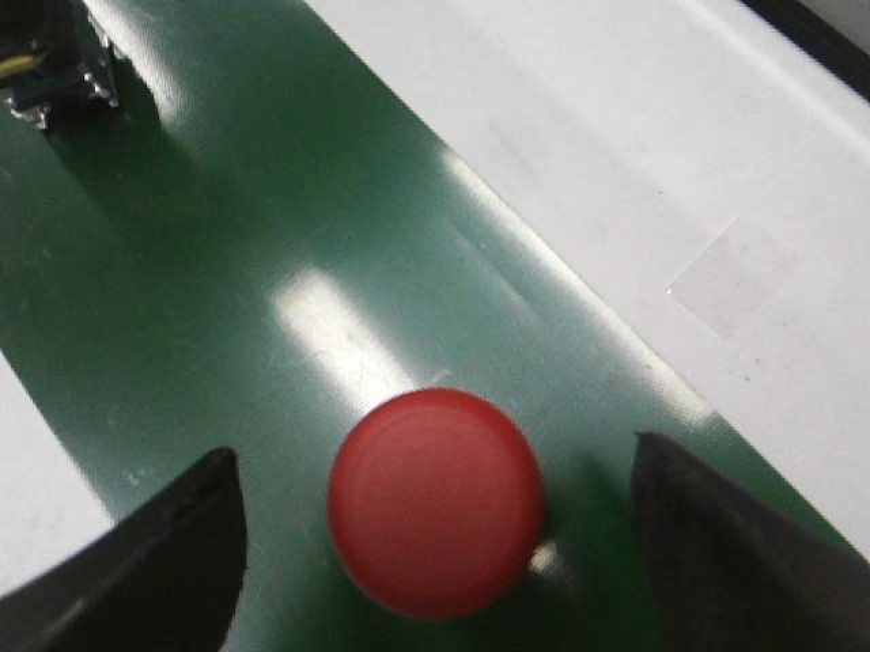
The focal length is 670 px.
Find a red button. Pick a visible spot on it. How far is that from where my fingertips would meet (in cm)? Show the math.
Where the fingertips would meet: pixel (447, 494), depth ≈ 11.7 cm
Red button: pixel (437, 492), depth ≈ 12.5 cm
Ahead = object depth − fingertip depth = 12.5 − 11.7 = 0.8 cm
Right of the fingertips ≈ -0.2 cm
Down from the fingertips ≈ 0.2 cm
Distance = √(ahead² + right² + down²) = √(0.8² + (-0.2)² + 0.2²) = 0.8 cm
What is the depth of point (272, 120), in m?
0.225
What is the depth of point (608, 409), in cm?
18.8
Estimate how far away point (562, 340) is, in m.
0.195
